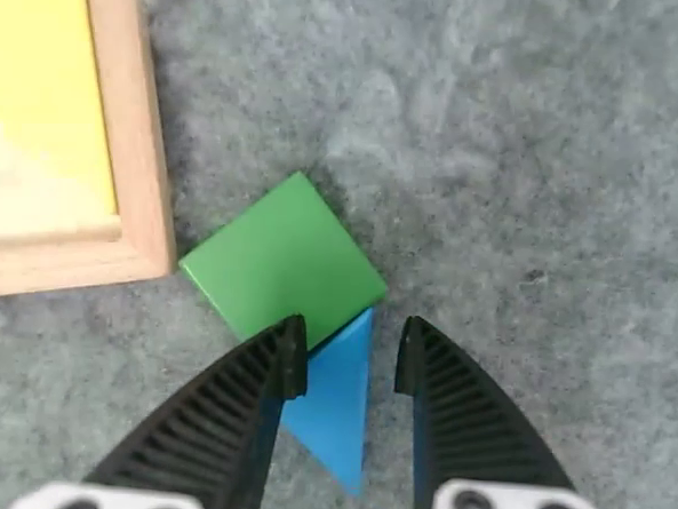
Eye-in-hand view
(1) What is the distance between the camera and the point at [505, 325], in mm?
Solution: About 134 millimeters from the camera.
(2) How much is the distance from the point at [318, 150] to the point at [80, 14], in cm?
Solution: 5.8 centimeters
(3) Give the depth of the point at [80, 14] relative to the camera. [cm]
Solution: Looks like 11.0 centimeters.
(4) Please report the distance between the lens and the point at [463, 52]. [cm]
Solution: 12.5 centimeters or so.
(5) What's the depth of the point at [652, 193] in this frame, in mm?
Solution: The camera is 133 millimeters from the point at [652, 193].
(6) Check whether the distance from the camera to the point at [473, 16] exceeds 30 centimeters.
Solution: No.
